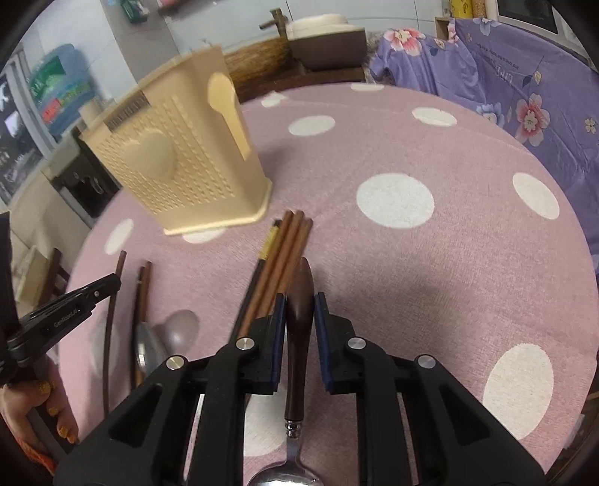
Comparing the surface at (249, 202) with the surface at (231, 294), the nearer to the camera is the surface at (231, 294).
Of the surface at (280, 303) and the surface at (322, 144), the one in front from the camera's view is the surface at (280, 303).
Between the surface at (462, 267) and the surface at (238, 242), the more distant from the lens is the surface at (238, 242).
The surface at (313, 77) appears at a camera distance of 22.0 inches.
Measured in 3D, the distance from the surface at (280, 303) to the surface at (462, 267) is 5.1 inches.
